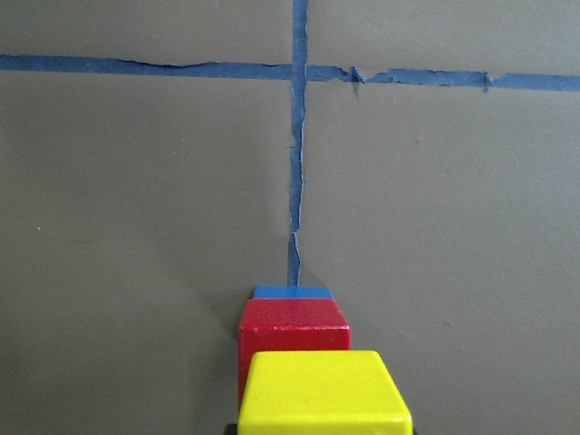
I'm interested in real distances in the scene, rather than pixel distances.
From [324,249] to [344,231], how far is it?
1.8 cm

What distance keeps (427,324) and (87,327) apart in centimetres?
23.1

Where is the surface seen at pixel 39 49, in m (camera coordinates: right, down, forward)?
(-0.160, -0.109, 0.267)

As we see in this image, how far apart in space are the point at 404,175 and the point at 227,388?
188 millimetres

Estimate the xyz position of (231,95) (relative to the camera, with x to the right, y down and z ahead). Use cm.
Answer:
(-3.8, -8.1, 27.5)

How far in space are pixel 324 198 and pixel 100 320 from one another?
171mm

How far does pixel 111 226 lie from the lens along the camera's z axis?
27.7cm

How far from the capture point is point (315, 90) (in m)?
0.28

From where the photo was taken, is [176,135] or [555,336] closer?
[176,135]

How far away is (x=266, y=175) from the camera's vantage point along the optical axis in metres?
0.28

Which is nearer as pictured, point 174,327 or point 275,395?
point 275,395

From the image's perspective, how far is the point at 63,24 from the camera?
26.7 cm

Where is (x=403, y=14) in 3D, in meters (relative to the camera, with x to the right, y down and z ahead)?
(0.074, -0.135, 0.276)

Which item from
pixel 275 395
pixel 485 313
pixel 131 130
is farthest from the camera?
pixel 485 313

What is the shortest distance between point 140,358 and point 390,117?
0.23 metres

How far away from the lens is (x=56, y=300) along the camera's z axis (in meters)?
0.28

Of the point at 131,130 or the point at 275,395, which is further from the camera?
the point at 131,130

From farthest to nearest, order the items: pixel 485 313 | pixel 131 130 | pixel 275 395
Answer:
pixel 485 313
pixel 131 130
pixel 275 395

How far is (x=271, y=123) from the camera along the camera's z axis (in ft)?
0.91

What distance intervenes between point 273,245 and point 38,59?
0.628 ft

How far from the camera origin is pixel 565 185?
290mm

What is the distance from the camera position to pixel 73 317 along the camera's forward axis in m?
0.28

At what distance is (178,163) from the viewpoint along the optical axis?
276mm
